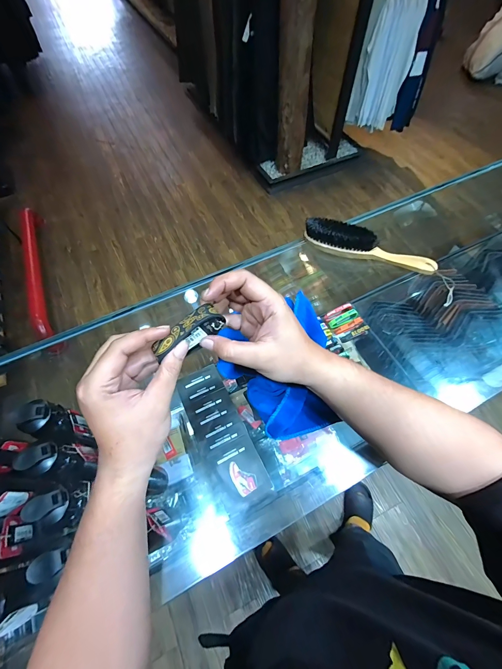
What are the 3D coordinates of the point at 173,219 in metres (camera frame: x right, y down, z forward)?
(-0.675, -1.009, 2.540)

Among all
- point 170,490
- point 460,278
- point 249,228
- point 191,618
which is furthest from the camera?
point 249,228

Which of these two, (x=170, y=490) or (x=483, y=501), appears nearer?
(x=483, y=501)

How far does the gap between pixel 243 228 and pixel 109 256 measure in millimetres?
1114

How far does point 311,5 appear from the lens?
1804 millimetres

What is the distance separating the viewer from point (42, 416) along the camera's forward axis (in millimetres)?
489

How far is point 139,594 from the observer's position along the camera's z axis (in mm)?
280

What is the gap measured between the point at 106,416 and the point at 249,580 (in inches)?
57.68

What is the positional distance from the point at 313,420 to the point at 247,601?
137.4cm

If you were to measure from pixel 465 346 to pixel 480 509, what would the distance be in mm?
889

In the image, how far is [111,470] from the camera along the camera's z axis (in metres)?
0.28

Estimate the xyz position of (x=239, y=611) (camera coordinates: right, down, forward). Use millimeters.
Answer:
(-51, 1208, 1267)

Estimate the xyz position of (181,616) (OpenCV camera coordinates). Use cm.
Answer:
(-30.2, 121.8, 125.6)

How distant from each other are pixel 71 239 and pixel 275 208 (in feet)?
5.67

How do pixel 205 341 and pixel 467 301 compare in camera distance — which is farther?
pixel 467 301

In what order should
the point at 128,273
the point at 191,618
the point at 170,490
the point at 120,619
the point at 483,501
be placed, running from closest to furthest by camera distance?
1. the point at 120,619
2. the point at 483,501
3. the point at 170,490
4. the point at 191,618
5. the point at 128,273

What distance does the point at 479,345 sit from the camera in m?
1.09

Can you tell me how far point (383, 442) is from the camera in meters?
0.34

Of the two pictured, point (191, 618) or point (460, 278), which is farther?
point (191, 618)

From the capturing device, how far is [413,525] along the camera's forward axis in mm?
1396

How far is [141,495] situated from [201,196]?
2.72 meters

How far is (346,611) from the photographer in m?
0.33

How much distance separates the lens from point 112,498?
0.27 metres
